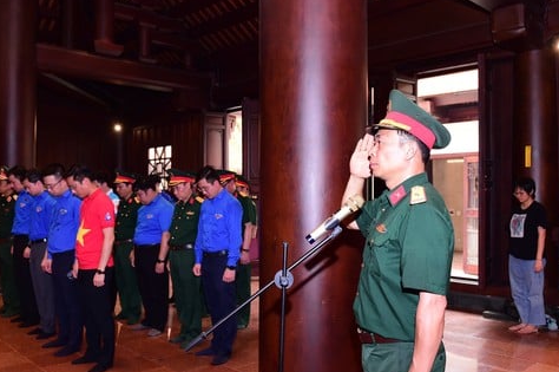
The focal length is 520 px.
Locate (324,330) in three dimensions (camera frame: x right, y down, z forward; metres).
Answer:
(0.23, 0.74, 2.70)

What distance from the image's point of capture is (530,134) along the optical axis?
572 cm

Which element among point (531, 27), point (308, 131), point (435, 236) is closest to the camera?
point (435, 236)

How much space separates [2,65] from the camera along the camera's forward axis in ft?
22.1

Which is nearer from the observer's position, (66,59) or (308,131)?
(308,131)

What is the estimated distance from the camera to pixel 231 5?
27.8 feet

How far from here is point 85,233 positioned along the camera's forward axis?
3711 mm

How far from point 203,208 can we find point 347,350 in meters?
2.02

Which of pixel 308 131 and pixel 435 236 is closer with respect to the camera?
pixel 435 236

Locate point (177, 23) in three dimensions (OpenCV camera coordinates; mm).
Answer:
(-1837, -2926, 9290)

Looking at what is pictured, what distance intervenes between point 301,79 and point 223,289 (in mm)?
2146

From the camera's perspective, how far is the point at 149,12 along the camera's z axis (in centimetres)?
887

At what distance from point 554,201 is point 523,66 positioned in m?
1.46

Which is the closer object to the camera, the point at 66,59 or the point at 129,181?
the point at 129,181

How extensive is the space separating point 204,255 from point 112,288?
4.53 feet

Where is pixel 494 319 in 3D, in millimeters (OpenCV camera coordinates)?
(2317, 1443, 5829)

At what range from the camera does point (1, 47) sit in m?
6.73

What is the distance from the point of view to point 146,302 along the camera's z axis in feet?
16.2

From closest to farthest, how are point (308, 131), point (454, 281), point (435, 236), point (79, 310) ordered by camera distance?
point (435, 236)
point (308, 131)
point (79, 310)
point (454, 281)

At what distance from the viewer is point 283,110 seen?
2768mm

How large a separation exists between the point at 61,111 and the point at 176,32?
4.23m

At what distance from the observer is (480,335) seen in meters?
5.11

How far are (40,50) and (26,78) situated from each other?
23.8 inches
